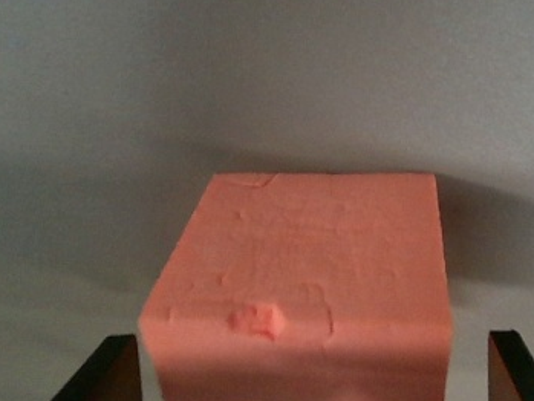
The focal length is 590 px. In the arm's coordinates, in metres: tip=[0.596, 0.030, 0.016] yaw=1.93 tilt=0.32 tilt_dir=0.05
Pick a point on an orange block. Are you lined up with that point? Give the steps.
Orange block: at (297, 323)
Spot straight below the gripper: (315, 343)
Offset right in the image ≈ 0.003 m
Offset up in the image ≈ 0.039 m
Image right, in the arm's axes = (cos(yaw), sin(yaw)) = (cos(1.93), sin(1.93)) = (-0.352, 0.936)
Image up, in the arm's axes = (-sin(yaw), cos(yaw)) = (-0.936, -0.352)
Move = offset right × image right + offset up × image up = 0.003 × (-0.352, 0.936) + 0.039 × (-0.936, -0.352) = (-0.038, -0.011) m
Goal = tip + move = (0.596, 0.030) + (-0.038, -0.011) = (0.558, 0.019) m
Length of the move = √((-0.038)² + (-0.011)²) = 0.040 m
Lined up (within 0.02 m)? 0.040 ≥ 0.02, so no
